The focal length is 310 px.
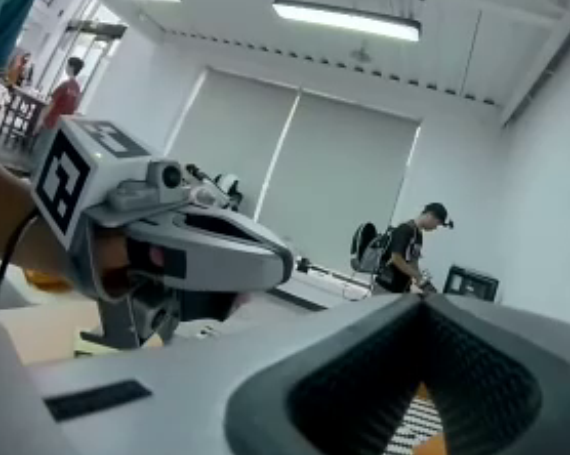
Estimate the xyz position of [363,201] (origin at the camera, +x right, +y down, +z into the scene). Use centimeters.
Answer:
(89.0, -28.2, 354.6)

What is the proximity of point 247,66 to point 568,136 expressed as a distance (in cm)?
405.9

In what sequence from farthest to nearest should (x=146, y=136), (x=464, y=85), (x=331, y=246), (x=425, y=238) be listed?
1. (x=146, y=136)
2. (x=331, y=246)
3. (x=425, y=238)
4. (x=464, y=85)

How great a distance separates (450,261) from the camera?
294.1cm

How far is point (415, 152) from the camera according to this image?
314.2 centimetres

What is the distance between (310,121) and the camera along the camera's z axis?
3.871 metres

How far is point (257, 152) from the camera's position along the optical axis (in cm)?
420.3

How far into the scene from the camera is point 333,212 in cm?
373.1

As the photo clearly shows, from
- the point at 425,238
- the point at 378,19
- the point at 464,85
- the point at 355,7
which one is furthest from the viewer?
the point at 425,238

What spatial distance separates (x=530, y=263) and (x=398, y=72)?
2472 mm

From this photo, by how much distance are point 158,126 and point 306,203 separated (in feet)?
8.665

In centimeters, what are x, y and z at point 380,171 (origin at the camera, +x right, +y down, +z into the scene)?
(107.1, -63.9, 344.9)

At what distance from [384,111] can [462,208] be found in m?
1.476

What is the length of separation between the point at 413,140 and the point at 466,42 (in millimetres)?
1481

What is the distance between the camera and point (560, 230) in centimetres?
111.8

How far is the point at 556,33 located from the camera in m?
1.057

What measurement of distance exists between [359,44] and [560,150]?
2239 millimetres

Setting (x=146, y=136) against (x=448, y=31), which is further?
(x=146, y=136)

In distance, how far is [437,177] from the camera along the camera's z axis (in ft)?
9.919

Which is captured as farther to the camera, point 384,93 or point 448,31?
point 384,93

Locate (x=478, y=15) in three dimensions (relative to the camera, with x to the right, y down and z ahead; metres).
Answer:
(1.233, -1.479, 1.503)

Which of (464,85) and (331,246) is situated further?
(331,246)

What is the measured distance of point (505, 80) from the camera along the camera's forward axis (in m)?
2.093
